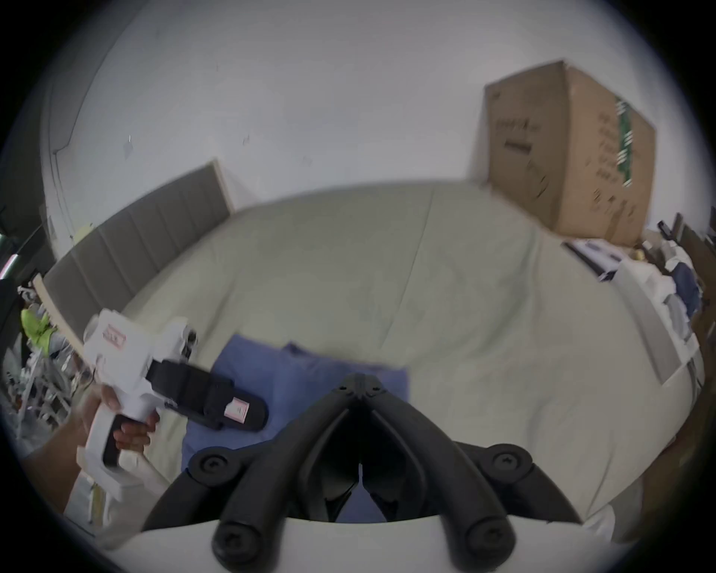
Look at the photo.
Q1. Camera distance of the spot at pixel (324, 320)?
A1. 314mm.

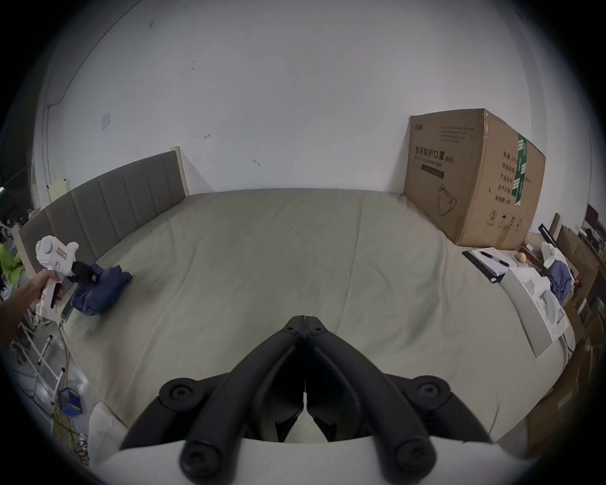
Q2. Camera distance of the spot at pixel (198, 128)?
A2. 895mm.

